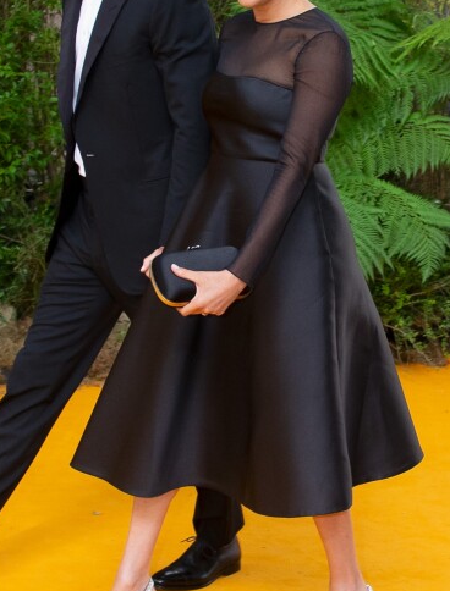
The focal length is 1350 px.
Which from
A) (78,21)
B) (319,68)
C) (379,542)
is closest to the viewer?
(319,68)

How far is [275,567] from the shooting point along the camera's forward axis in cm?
428

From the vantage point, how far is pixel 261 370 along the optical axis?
3.42m

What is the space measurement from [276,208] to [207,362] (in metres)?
0.49

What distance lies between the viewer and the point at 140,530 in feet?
11.9

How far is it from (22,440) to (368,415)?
3.35ft

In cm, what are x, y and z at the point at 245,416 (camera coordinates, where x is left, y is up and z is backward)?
(-5, -31, -350)

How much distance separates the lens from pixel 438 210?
665 centimetres

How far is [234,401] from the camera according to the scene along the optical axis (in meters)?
3.51

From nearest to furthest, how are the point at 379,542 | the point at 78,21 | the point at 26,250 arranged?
the point at 78,21 → the point at 379,542 → the point at 26,250

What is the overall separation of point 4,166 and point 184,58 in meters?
3.07

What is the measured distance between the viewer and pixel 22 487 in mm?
4916

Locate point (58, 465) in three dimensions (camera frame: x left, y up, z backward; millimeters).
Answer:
(637, -651, -5164)

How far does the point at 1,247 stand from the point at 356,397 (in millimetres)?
3372

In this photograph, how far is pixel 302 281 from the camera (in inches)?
134

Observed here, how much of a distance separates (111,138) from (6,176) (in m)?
2.80

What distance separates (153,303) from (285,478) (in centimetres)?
58

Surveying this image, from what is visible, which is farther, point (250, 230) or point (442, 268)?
point (442, 268)

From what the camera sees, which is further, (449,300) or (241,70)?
(449,300)

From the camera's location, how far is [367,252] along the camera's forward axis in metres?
6.40

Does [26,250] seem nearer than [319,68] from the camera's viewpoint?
No

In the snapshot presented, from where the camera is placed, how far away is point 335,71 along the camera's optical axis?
10.7 feet

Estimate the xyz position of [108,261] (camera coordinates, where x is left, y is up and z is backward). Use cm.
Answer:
(33, 10, -383)
